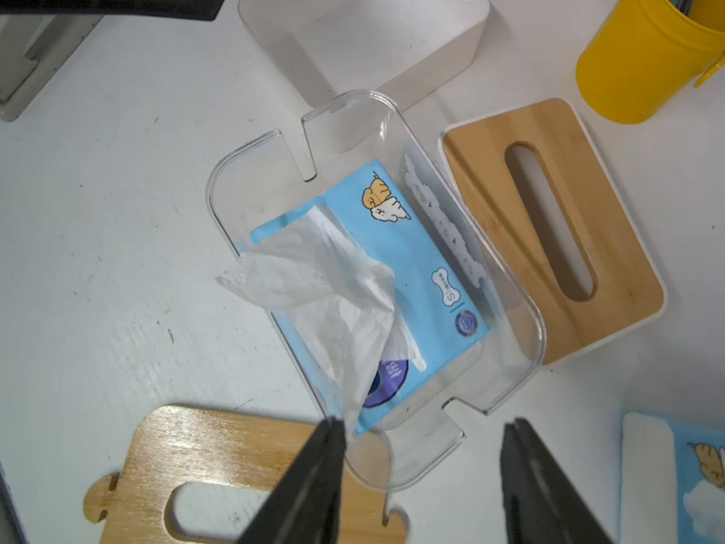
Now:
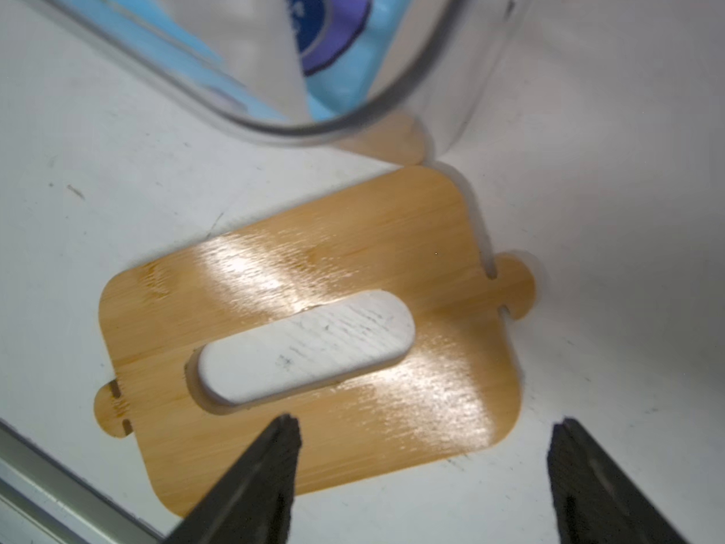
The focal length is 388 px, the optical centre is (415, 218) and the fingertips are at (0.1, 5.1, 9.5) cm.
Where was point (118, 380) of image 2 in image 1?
[120, 477]
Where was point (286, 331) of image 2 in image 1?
[248, 497]
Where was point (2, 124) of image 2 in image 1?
[152, 272]
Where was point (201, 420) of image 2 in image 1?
[159, 534]
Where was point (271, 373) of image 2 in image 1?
[222, 522]
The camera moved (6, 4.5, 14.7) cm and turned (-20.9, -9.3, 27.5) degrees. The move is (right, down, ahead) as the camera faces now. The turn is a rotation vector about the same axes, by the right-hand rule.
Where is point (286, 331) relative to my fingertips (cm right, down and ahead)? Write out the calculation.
Match in image 1: (248, 497)
Lens distortion: small, but non-square pixels can throw off triangulation
Estimated depth ≈ 17.2 cm
Right of the camera ≈ -5.7 cm
Down from the camera ≈ 4.7 cm
Offset = (right, down, depth) − fingertips = (-5.7, 4.7, 17.2) − (0.1, 5.1, 9.5) = (-5.8, -0.4, 7.7) cm
Would the fingertips close on that exact spot? no
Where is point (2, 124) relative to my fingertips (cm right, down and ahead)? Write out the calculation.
Match in image 1: (152, 272)
Lens distortion: small
Without the rotation = (152, 272) rotated by (20.9, 9.3, -27.5) degrees = (256, 225)
Shift in x = 256 − 2 = 254 px
Pixels from centre = 256 − 415 = -159 px
Depth = (focal length × move right − pixels from centre × move ahead) / shift = (388 × 6 − (-159) × 14.7) / 254 = (2328 − (-2337.3)) / 254 = 4665.3 / 254 = 18.4 cm
Right of the camera ≈ -19.7 cm
Down from the camera ≈ -4.2 cm
Offset = (right, down, depth) − fingertips = (-19.7, -4.2, 18.4) − (0.1, 5.1, 9.5) = (-19.8, -9.3, 8.9) cm
Would the fingertips close on that exact spot? no
